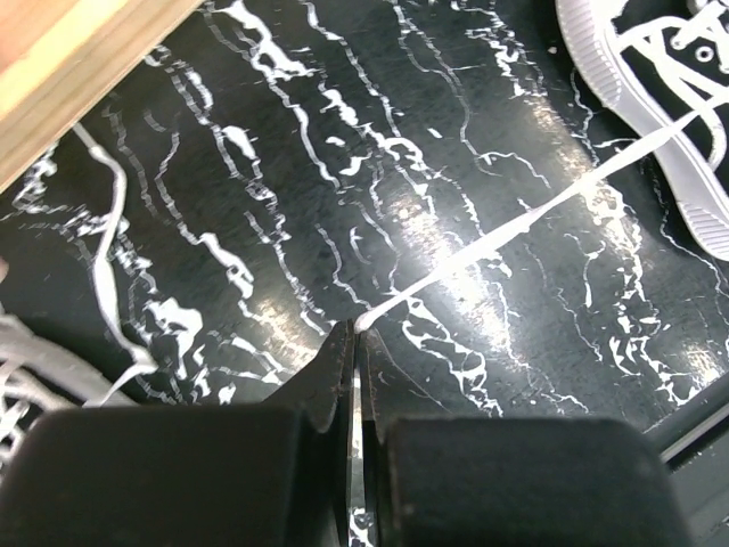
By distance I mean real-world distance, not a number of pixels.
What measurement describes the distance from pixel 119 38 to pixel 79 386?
0.210 metres

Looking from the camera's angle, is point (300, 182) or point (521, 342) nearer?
point (300, 182)

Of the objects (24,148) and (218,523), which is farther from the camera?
(24,148)

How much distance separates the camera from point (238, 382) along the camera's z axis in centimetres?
31.7

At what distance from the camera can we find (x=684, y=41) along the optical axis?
0.867ft

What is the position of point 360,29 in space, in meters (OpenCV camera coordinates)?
(-0.004, -0.167, 0.296)

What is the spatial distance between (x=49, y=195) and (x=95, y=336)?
3.87 inches

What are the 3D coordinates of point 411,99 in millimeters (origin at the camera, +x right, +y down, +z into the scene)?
(31, -122, 305)

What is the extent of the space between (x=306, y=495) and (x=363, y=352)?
70 mm

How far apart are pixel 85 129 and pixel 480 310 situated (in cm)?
29.6

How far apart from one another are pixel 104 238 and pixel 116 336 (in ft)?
0.222

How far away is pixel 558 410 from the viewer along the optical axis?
344 millimetres

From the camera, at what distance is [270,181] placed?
30.2 cm

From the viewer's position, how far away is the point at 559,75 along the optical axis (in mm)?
312

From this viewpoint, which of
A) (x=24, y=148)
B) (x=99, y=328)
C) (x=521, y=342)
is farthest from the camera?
(x=521, y=342)

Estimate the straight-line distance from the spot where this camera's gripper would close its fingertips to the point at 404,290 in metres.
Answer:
0.174

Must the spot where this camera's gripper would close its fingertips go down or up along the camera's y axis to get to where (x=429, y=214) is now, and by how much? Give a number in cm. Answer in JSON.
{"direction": "up", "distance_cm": 6.4}

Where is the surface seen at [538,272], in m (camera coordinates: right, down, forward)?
(0.128, -0.003, 0.329)

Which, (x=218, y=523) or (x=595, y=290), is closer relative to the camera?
(x=218, y=523)

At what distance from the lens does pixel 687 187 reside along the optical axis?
293 millimetres

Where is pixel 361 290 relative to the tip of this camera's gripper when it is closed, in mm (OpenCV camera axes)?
(-1, -10, 168)

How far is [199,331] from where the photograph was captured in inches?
12.19

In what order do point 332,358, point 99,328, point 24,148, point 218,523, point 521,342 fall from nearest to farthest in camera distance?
point 218,523 → point 332,358 → point 24,148 → point 99,328 → point 521,342

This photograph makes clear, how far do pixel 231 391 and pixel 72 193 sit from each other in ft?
0.561

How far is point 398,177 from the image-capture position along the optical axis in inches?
12.21

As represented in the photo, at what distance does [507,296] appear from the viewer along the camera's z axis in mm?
329

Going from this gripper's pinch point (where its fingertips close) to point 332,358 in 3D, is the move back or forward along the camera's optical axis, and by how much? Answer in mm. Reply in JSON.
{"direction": "back", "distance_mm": 41}
